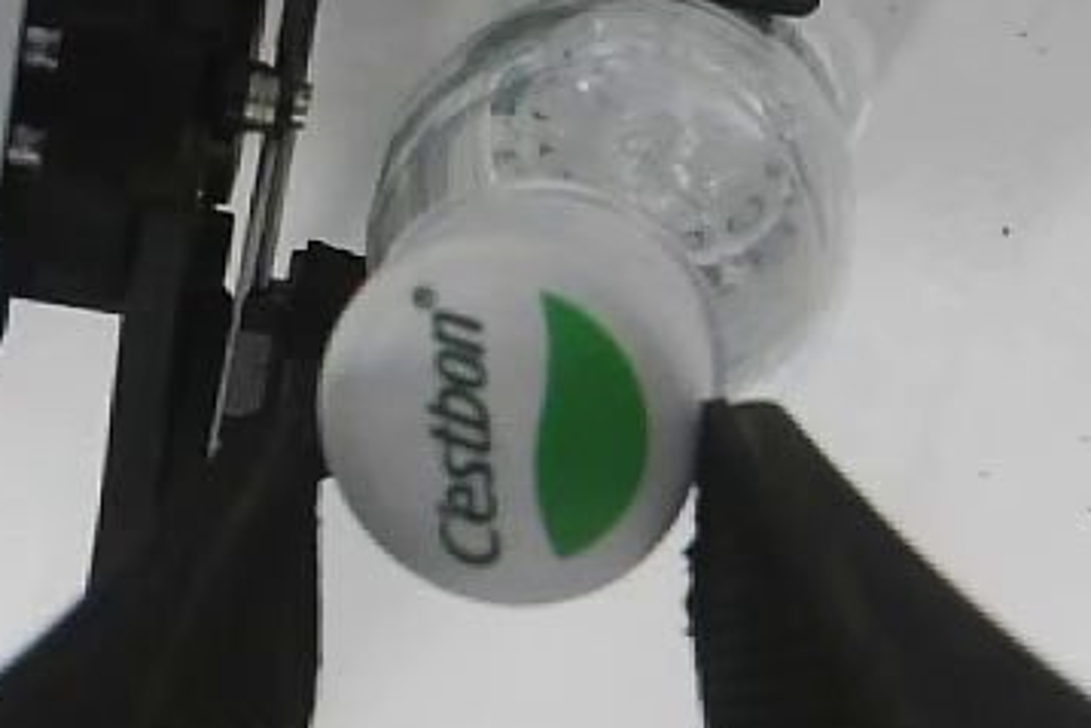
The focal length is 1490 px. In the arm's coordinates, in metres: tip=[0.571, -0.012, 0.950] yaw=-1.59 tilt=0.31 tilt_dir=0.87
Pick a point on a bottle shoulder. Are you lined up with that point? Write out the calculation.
Bottle shoulder: at (684, 156)
Going straight down, the gripper lands at: (508, 520)
Gap right in the image ≈ 0.008 m
Gap up in the image ≈ 0.018 m
Image right, in the arm's axes = (cos(yaw), sin(yaw)) = (cos(-1.59), sin(-1.59)) = (-0.019, -1.000)
Image up, in the arm's axes = (-sin(yaw), cos(yaw)) = (1.000, -0.019)
Move = gap right × image right + gap up × image up = 0.008 × (-0.019, -1.000) + 0.018 × (1.000, -0.019) = (0.018, -0.008) m
Goal = tip + move = (0.571, -0.012) + (0.018, -0.008) = (0.589, -0.020) m
Distance to move = √(0.018² + (-0.008)²) = 0.01970 m
Lined up (within 0.02 m)? 0.01970 < 0.02, so yes
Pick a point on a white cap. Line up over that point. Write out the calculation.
White cap: at (516, 409)
Going straight down, the gripper lands at: (508, 520)
Gap right in the image ≈ 0.002 m
Gap up in the image ≈ 0.011 m
Image right, in the arm's axes = (cos(yaw), sin(yaw)) = (cos(-1.59), sin(-1.59)) = (-0.019, -1.000)
Image up, in the arm's axes = (-sin(yaw), cos(yaw)) = (1.000, -0.019)
Move = gap right × image right + gap up × image up = 0.002 × (-0.019, -1.000) + 0.011 × (1.000, -0.019) = (0.011, -0.002) m
Goal = tip + move = (0.571, -0.012) + (0.011, -0.002) = (0.582, -0.014) m
Distance to move = √(0.011² + (-0.002)²) = 0.011 m
Lined up before the move (within 0.02 m)? 0.011 < 0.02, so yes
